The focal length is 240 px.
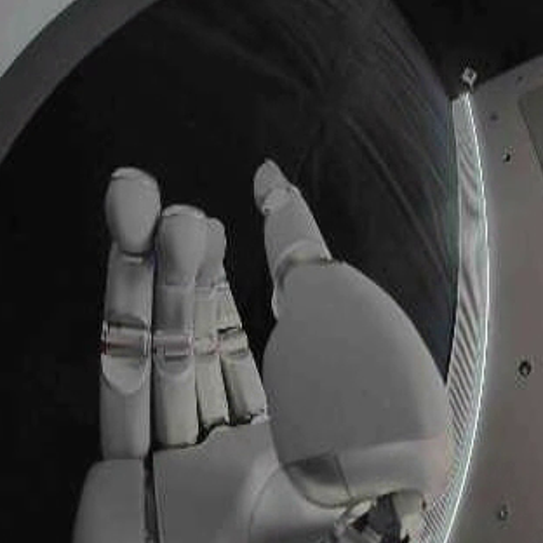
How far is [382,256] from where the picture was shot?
3.096ft

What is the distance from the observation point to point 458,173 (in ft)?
5.890

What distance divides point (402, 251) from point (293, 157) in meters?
0.677

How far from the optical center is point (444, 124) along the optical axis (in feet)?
5.855

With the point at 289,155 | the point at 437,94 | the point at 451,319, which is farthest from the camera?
the point at 437,94

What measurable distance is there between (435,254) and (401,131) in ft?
2.114

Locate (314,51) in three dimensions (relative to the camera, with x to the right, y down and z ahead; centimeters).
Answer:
(19.2, -80.3, 88.2)

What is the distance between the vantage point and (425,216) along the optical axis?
1.225m

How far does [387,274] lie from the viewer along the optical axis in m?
0.950

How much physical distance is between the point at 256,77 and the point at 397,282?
899 millimetres

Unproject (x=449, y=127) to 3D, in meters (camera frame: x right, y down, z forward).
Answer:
(1.876, -1.237, 1.886)

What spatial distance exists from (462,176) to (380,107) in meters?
1.407

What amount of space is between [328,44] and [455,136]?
79.80 inches

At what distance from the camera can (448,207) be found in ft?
4.861

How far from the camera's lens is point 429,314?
1137mm

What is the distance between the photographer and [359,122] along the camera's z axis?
3.202 feet

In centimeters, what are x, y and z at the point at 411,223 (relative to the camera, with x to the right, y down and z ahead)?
(75.0, -21.2, 111.8)

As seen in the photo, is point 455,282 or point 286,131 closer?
point 286,131

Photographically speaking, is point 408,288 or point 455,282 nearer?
point 408,288

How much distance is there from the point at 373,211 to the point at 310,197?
0.352 metres

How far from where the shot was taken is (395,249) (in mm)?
1009

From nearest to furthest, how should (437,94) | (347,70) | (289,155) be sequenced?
(289,155), (347,70), (437,94)

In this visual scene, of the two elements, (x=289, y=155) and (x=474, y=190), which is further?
(x=474, y=190)
